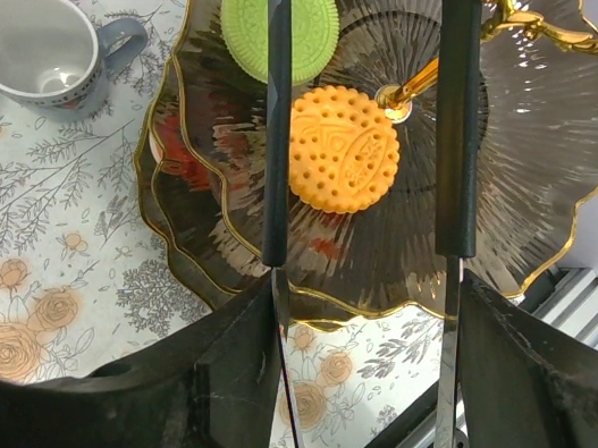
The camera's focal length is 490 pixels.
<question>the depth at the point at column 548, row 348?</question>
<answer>The point at column 548, row 348 sits about 8.0 cm away.</answer>
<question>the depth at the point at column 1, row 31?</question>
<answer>The point at column 1, row 31 sits about 32.2 cm away.</answer>
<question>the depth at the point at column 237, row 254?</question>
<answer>The point at column 237, row 254 sits about 38.8 cm away.</answer>
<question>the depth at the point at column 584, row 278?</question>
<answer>The point at column 584, row 278 sits about 47.5 cm away.</answer>
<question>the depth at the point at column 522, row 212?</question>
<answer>The point at column 522, row 212 sits about 18.0 cm away.</answer>
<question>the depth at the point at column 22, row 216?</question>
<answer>The point at column 22, row 216 sits about 39.2 cm away.</answer>
